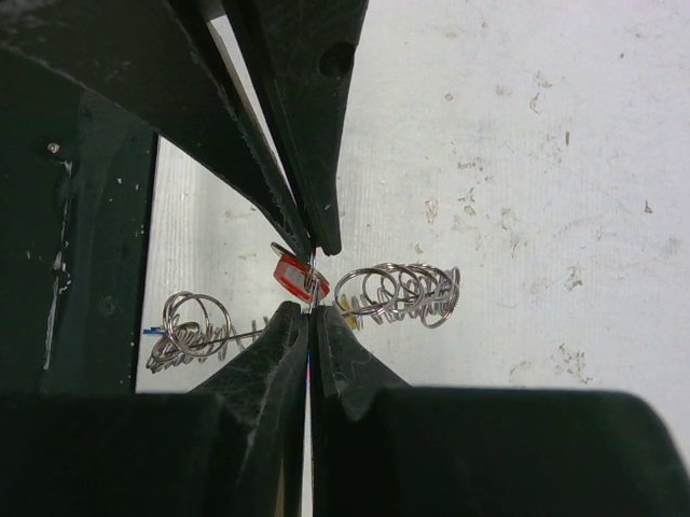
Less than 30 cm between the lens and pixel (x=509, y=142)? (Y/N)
N

